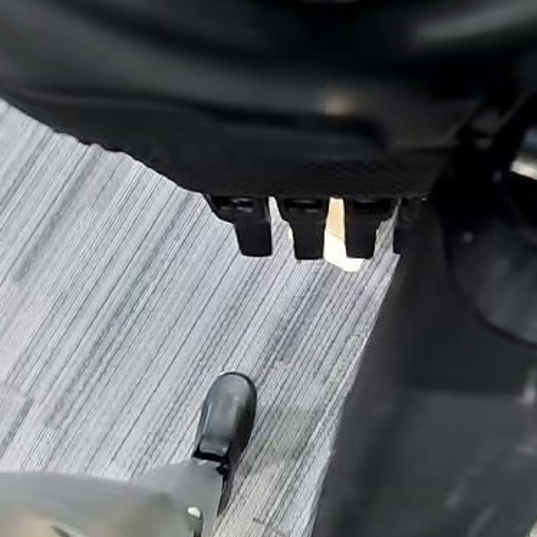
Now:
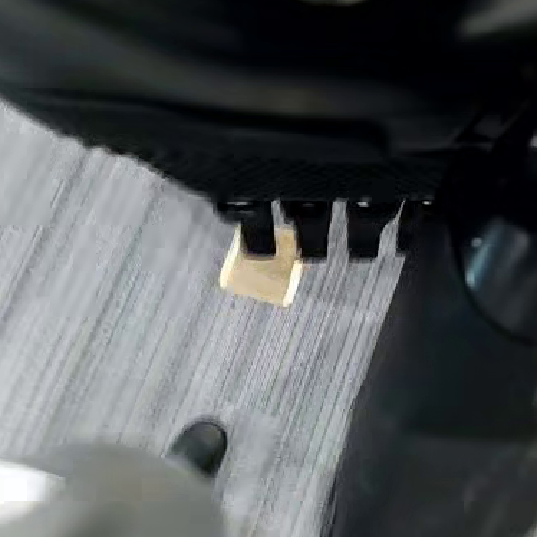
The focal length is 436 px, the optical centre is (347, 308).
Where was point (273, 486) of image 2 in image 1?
[312, 449]
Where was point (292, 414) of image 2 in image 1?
[342, 382]
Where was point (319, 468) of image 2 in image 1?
hidden
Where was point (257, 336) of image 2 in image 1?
[318, 300]
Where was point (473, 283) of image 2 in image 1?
on the gripper
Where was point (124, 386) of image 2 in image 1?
[173, 325]
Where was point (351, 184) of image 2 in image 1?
on the gripper
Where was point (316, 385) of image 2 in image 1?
hidden
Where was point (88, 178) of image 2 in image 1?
hidden
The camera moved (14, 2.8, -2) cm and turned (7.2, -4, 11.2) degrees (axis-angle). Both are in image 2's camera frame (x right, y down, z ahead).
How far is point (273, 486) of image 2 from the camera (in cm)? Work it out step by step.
In image 1: (312, 449)
Lens distortion: small
With the camera's turn undone = (312, 449) rotated by (-7.2, 4, -11.2) degrees = (376, 513)
Disparity in x = 376 - 273 = 103 px
Pixels from centre = 376 - 347 = 29 px
Depth = (focal length × move right - pixels from centre × move ahead) / disparity = (436 × 14 - 29 × (-2)) / 103 = (6104 - (-58)) / 103 = 6162 / 103 = 59.8 cm
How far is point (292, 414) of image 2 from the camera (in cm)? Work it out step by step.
In image 1: (342, 382)
Lens distortion: small
With the camera's turn undone = (342, 382) rotated by (-7.2, 4, -11.2) degrees = (393, 436)
Disparity in x = 393 - 292 = 101 px
Pixels from centre = 393 - 347 = 46 px
Depth = (focal length × move right - pixels from centre × move ahead) / disparity = (436 × 14 - 46 × (-2)) / 101 = (6104 - (-92)) / 101 = 6196 / 101 = 61.3 cm
